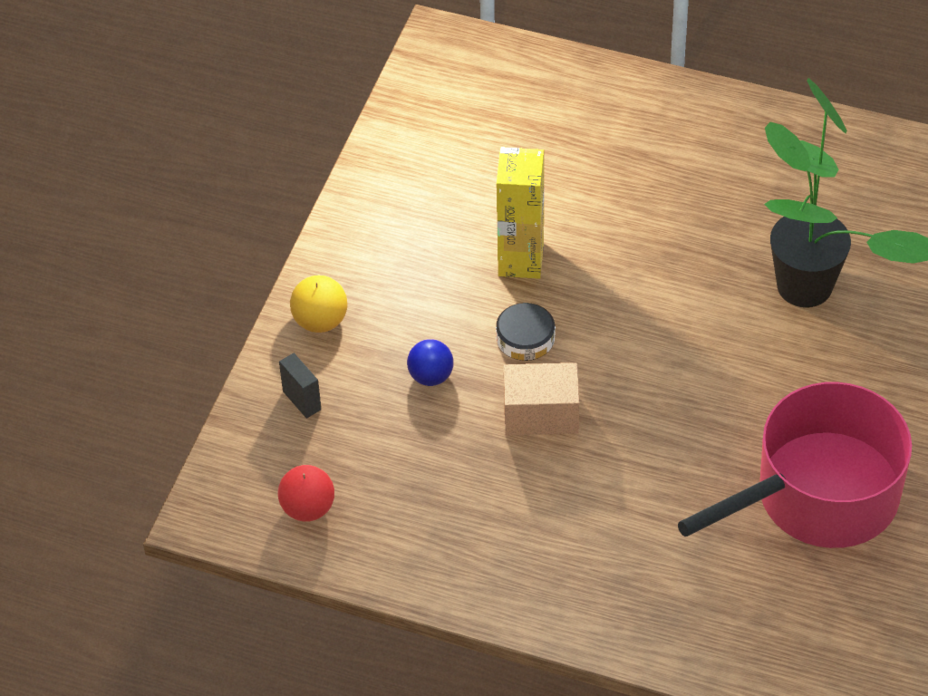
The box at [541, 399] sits 3.67m from the camera.
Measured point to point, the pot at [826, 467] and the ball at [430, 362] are 0.57m apart.
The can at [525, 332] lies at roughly 3.79m from the camera.
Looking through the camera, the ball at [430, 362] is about 3.73m away.
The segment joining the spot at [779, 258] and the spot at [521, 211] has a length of 0.38m.
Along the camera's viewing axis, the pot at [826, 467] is 3.67m out.
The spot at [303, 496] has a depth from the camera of 3.59m.
